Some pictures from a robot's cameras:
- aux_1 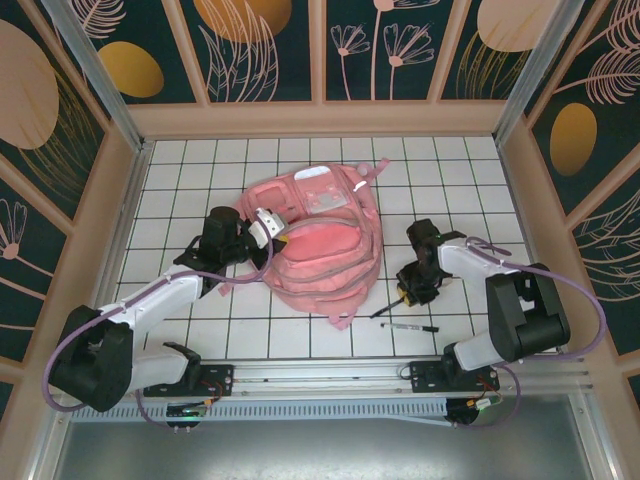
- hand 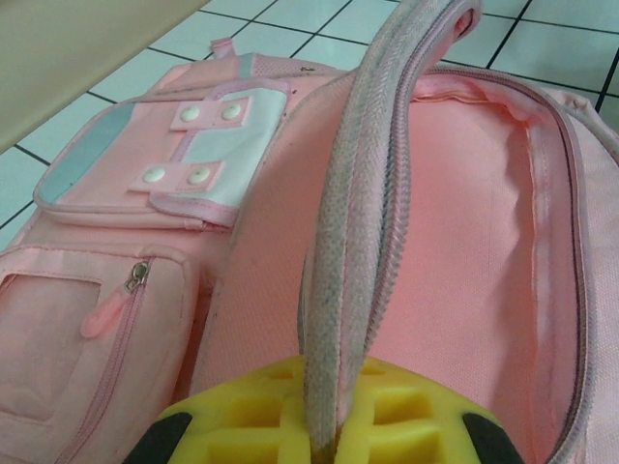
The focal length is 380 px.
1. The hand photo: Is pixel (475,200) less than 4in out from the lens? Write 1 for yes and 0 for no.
0
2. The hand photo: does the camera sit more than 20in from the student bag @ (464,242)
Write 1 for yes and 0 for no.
0
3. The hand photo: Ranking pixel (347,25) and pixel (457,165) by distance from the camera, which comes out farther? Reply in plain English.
Pixel (347,25), it's more distant.
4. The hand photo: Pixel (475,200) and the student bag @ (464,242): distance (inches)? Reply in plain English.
Roughly 1.0in.
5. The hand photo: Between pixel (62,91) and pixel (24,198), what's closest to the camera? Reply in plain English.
Pixel (24,198) sits closer.
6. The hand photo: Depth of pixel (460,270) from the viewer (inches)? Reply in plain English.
Approximately 7.2in.
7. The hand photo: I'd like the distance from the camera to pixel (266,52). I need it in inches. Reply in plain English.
Maybe 17.6in.
